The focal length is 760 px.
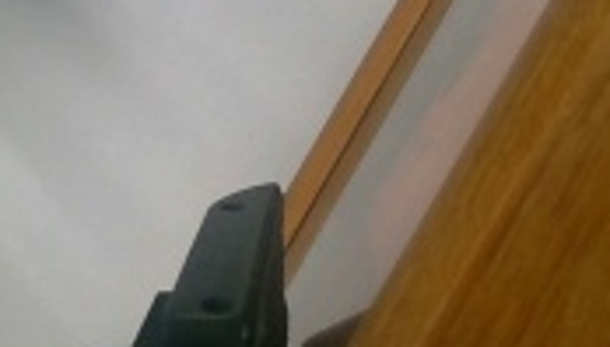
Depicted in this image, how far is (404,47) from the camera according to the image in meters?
0.173

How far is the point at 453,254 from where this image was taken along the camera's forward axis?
0.197 ft

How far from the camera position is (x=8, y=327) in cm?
20.5

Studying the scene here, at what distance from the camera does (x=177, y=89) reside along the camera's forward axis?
201 mm

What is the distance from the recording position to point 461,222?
0.198 ft

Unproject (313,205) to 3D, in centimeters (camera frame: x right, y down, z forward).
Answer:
(0.2, 0.7, 17.5)

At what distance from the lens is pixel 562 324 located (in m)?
0.059

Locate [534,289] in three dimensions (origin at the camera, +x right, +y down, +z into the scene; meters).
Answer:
(0.018, 0.009, 0.059)

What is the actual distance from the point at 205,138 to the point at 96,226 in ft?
0.122

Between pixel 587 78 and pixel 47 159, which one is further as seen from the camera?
pixel 47 159

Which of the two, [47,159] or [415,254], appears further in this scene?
[47,159]

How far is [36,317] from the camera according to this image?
203 millimetres

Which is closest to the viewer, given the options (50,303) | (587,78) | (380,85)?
(587,78)

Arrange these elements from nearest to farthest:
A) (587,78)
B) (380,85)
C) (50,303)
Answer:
(587,78), (380,85), (50,303)

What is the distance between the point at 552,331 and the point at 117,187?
15.8cm

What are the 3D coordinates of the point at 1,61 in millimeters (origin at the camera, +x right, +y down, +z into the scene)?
(-85, -31, 218)

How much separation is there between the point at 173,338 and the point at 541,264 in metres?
0.037

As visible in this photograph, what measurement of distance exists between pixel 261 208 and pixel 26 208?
0.127 m

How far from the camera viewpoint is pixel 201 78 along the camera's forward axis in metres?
0.199

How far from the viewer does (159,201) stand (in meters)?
0.198

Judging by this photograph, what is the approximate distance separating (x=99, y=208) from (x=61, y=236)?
0.013m
